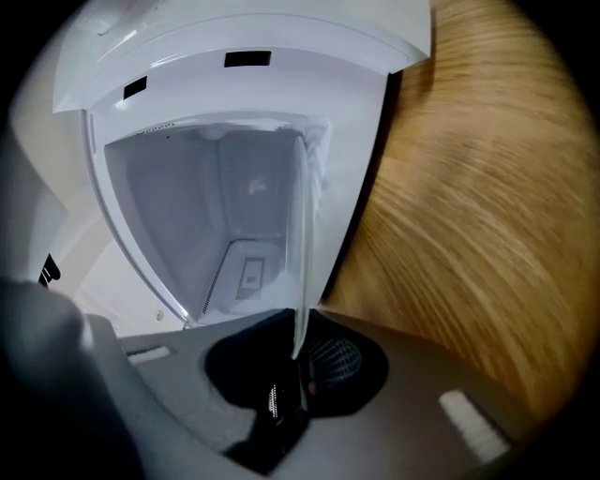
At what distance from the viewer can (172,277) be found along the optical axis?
0.157 m

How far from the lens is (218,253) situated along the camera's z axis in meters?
0.328

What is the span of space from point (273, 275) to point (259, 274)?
0.121 feet

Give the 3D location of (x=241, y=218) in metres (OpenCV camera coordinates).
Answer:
(-0.165, -0.056, 0.372)

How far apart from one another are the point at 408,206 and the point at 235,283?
34.2 cm

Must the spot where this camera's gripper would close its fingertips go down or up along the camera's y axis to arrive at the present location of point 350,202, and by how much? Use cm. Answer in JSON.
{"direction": "up", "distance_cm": 7.9}

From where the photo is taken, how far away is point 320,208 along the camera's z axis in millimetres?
98

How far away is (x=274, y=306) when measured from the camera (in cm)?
27.3

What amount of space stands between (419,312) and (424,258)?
1.18 inches

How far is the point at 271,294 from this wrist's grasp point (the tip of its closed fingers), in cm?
21.3

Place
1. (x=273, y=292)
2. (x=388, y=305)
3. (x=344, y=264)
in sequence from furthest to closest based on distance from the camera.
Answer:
(x=273, y=292) > (x=344, y=264) > (x=388, y=305)

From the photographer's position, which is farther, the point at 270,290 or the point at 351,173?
the point at 270,290

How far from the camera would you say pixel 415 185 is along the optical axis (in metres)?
0.064

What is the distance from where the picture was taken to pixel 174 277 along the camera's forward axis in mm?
162

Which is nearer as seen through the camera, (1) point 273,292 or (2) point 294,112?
(2) point 294,112

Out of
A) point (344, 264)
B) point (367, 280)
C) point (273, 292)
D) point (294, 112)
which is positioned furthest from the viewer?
point (273, 292)

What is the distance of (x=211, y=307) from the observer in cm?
23.0

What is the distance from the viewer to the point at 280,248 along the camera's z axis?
408 millimetres

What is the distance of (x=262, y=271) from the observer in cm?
35.3

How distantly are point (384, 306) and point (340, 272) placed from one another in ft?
0.241

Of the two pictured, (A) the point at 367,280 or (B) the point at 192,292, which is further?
(B) the point at 192,292

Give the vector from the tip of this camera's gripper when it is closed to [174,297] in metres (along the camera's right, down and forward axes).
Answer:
(-0.176, 0.032, 0.049)

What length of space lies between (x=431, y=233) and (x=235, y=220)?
0.402 meters

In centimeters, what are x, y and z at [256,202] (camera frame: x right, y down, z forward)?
(-11.5, -9.6, 35.1)

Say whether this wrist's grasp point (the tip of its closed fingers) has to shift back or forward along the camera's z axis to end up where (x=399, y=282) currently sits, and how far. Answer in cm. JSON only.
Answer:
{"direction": "back", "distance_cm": 3.1}

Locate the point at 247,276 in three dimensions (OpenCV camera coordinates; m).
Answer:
(-0.134, 0.093, 0.333)

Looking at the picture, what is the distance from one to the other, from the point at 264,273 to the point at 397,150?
0.347 metres
